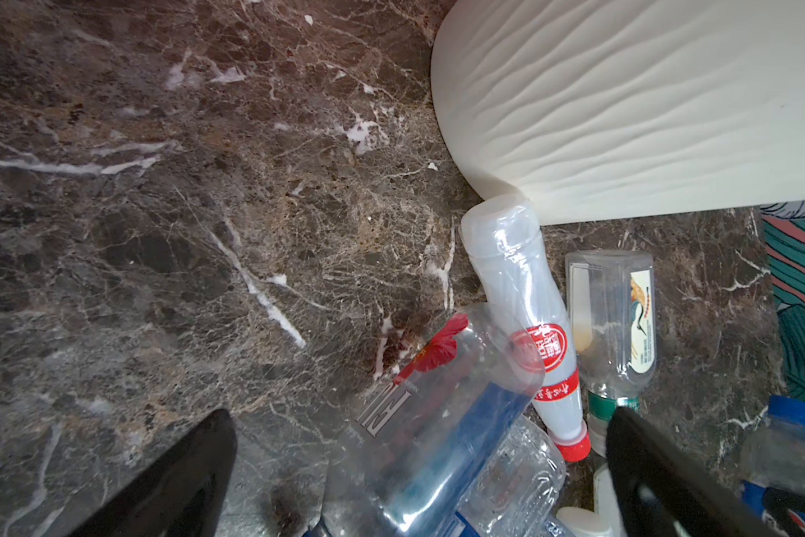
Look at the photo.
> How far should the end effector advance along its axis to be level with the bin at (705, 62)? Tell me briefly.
4.0 inches ahead.
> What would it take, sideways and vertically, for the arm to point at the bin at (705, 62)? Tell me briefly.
Slide 4.7 inches right and 2.7 inches up.
